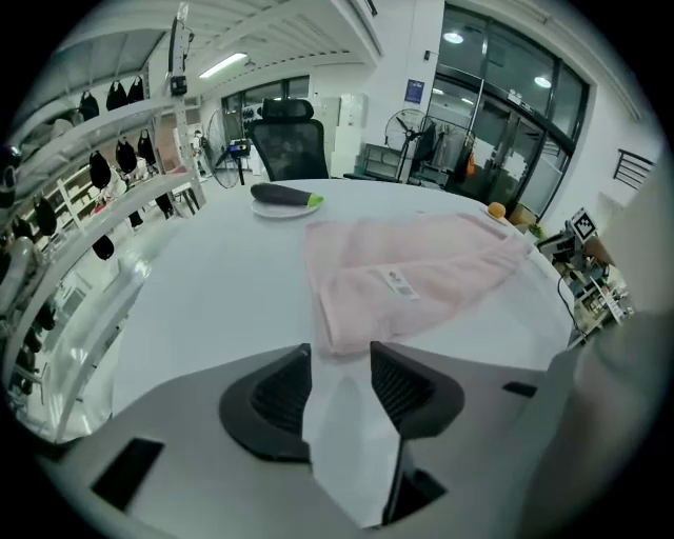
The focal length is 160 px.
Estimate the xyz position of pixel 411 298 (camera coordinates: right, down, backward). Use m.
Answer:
(0.094, 0.038, -0.191)

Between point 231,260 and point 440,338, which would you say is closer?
point 440,338

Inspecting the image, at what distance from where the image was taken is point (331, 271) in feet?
0.693

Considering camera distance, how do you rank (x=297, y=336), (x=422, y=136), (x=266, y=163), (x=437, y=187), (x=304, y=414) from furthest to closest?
(x=437, y=187)
(x=422, y=136)
(x=266, y=163)
(x=297, y=336)
(x=304, y=414)

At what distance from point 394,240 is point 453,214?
322 millimetres

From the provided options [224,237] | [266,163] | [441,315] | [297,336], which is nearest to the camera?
[297,336]

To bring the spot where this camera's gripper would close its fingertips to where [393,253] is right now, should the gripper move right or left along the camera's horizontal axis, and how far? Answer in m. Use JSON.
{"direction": "right", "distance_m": 0.083}

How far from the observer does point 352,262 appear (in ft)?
0.742

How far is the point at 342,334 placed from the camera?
153mm

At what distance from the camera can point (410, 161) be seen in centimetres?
261.3

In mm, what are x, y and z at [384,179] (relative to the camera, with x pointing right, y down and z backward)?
(969, -1835, -2931)

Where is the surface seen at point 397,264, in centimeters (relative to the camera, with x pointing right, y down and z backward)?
(9.1, -0.6, -23.1)

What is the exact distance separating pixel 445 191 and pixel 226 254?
401.8 cm

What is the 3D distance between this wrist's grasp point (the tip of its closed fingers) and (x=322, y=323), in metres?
0.055

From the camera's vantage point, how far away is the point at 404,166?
2.735 meters

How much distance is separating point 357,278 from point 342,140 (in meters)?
3.332

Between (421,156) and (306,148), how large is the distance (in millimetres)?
2708

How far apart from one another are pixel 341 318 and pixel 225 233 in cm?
25.5

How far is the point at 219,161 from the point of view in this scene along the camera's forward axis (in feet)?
3.238

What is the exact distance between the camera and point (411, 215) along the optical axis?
36.1 cm

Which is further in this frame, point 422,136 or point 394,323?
point 422,136

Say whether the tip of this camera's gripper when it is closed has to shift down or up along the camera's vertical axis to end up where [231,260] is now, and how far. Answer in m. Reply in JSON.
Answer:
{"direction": "up", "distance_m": 0.066}

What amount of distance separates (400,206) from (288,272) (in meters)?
0.342

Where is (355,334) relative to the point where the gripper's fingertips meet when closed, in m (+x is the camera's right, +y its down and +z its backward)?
(0.010, 0.013, -0.044)

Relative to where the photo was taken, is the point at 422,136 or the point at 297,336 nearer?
the point at 297,336

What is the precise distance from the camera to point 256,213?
30.0 cm

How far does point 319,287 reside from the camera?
19.1 centimetres
